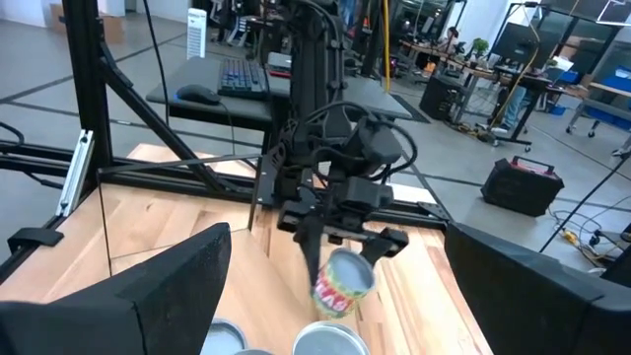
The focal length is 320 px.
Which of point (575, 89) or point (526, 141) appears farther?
point (575, 89)

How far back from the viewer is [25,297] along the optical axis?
0.39 m

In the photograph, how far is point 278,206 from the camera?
65.0cm

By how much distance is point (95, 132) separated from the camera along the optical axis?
22.19 inches

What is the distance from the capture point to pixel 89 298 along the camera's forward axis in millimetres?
57

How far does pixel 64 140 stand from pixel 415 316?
105.98 inches

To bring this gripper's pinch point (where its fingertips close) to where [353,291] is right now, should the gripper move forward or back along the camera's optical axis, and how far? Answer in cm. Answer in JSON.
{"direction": "forward", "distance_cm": 26.8}

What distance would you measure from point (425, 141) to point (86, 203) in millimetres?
3711

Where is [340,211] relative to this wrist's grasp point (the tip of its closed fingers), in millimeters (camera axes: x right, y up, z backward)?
(26, -24, -314)

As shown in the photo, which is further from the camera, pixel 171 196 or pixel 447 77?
pixel 447 77

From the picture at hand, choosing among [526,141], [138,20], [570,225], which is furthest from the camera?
[138,20]

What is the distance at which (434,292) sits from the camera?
21.94 inches

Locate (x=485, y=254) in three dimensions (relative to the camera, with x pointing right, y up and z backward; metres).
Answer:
(0.046, -0.020, -0.085)

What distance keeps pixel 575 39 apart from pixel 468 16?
1710mm

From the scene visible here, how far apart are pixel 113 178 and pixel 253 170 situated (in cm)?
29.0

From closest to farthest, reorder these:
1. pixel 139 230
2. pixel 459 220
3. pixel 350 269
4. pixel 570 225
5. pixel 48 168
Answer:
pixel 350 269 → pixel 139 230 → pixel 48 168 → pixel 459 220 → pixel 570 225

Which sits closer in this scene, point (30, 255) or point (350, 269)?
point (350, 269)

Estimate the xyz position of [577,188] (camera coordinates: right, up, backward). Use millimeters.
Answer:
(2924, -103, -3475)

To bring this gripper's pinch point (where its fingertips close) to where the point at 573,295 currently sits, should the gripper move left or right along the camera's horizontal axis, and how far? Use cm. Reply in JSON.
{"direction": "right", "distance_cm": 3.9}

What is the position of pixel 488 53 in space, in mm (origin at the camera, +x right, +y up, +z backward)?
(2483, 1777, -4452)

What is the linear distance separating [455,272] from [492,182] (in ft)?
9.83

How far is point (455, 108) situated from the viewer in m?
4.57

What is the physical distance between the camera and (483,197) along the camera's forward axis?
285.0 cm

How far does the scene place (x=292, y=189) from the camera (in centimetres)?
64.9

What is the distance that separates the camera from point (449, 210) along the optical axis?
2542 millimetres

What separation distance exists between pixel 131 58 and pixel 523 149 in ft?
17.61

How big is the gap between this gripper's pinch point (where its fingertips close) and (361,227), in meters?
0.33
